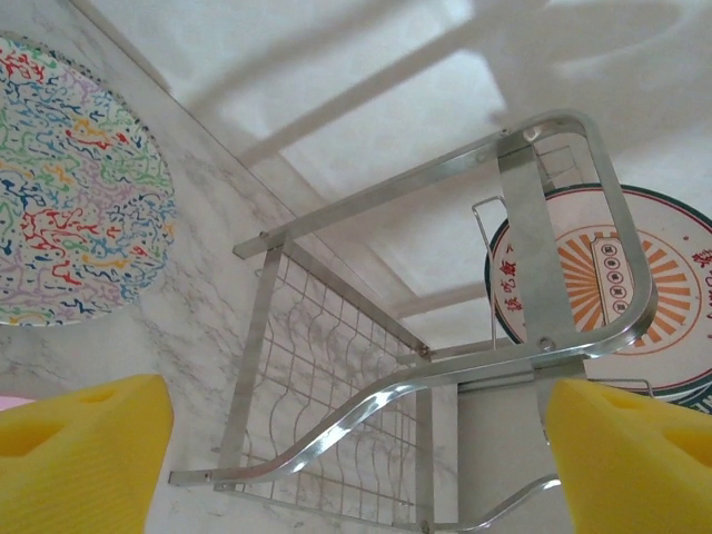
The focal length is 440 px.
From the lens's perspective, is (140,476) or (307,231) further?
(307,231)

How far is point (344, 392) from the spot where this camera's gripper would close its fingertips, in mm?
567

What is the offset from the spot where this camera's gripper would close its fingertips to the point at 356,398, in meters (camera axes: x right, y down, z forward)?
(0.001, 0.069, 0.224)

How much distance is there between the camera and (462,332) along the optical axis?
2.816 feet

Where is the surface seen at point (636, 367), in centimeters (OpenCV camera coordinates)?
(19.3, 7.0, 29.5)

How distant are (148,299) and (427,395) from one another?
0.468 m

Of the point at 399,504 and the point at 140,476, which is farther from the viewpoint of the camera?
the point at 399,504

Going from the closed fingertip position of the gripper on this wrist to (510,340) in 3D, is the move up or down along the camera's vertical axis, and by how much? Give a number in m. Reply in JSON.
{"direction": "down", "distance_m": 0.025}

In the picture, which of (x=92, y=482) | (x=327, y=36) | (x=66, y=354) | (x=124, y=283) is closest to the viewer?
(x=92, y=482)

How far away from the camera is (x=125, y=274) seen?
1.318 feet

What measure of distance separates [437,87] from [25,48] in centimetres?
39.3

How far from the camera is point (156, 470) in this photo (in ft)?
0.297

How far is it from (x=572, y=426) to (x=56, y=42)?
55.2 centimetres

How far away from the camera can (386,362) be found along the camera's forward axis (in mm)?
740

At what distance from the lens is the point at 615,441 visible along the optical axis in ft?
0.233

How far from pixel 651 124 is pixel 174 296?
54.4cm

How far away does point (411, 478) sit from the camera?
67.6 centimetres

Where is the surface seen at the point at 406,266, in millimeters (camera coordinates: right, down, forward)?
(87, 2, 729)

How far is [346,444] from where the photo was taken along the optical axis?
1.992ft

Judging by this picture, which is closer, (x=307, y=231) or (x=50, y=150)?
(x=50, y=150)

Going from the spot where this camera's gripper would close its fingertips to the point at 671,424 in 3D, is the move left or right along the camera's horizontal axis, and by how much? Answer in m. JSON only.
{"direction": "right", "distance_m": 0.051}

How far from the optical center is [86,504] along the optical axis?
0.224 ft

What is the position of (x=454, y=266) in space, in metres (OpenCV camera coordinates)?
(0.163, 0.002, 0.709)

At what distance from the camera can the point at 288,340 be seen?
57.8 centimetres

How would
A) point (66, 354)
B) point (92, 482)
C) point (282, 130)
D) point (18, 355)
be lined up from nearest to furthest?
point (92, 482) < point (18, 355) < point (66, 354) < point (282, 130)

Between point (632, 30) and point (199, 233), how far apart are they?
1.598ft

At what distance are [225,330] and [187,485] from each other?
0.164 meters
